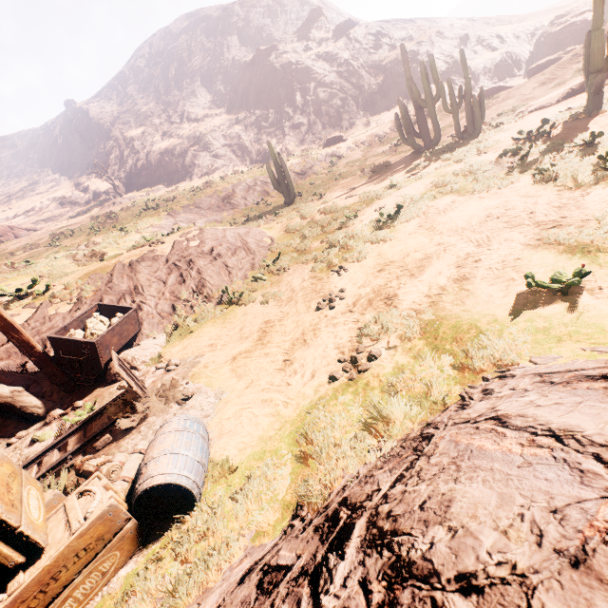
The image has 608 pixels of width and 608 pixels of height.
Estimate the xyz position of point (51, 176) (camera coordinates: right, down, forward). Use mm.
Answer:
(-57145, -28949, 68875)

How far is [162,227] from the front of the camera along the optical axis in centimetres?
2069

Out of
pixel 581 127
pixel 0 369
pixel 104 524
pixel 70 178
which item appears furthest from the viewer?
pixel 70 178

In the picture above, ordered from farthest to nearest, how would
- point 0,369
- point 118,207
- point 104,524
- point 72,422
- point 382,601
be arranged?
point 118,207 → point 0,369 → point 72,422 → point 104,524 → point 382,601

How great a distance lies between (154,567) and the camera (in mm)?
2545

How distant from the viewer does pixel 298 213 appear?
629 inches

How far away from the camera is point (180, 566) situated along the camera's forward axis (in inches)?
98.7

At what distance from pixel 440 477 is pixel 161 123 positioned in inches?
2982

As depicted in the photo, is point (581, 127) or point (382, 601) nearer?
point (382, 601)

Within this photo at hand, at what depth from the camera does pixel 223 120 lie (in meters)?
55.5

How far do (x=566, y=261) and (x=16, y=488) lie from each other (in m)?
7.10

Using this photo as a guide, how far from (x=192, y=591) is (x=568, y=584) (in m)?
2.04

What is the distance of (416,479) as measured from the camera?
145 cm

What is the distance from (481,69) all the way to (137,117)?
64.0 meters

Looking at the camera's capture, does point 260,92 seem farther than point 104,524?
Yes

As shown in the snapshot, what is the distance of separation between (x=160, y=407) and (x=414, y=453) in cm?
397

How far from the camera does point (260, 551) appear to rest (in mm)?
2154

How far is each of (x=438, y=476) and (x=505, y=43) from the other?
58.2 metres

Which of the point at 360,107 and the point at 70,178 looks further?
the point at 70,178

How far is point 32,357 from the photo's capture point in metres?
6.23

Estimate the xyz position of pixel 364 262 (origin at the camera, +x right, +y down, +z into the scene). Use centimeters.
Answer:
(151, -103, 759)

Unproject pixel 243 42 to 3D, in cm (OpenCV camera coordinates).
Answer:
(-1331, -5774, 6706)

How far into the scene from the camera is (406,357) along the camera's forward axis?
411 cm
